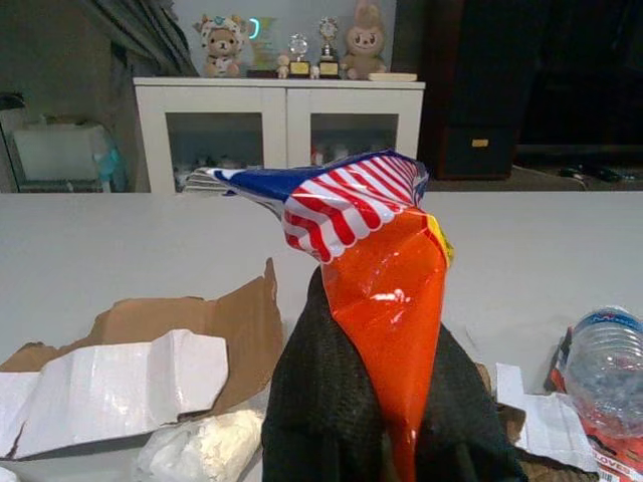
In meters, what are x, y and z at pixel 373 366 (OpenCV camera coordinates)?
(0.007, 0.019, 0.061)

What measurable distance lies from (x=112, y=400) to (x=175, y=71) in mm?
1205

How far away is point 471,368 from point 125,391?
0.248 meters

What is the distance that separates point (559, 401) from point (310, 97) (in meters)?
0.911

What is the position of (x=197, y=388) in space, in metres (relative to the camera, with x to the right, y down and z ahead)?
(-0.080, 0.094, 0.257)

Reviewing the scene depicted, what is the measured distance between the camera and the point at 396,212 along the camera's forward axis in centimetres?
6.9

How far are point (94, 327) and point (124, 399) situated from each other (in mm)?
73

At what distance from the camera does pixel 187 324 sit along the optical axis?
0.297 meters

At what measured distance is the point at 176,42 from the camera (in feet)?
3.940

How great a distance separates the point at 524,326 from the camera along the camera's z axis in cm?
35.9

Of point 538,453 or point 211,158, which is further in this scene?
point 211,158

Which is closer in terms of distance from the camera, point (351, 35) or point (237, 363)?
point (237, 363)

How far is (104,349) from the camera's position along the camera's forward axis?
0.268m

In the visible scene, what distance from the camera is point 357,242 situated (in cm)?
7.0

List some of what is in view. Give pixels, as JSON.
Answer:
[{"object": "crushed clear bottle", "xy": [603, 366]}]

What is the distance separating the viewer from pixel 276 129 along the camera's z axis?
105.2cm

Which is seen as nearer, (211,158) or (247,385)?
(247,385)

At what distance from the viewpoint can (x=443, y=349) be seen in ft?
0.217
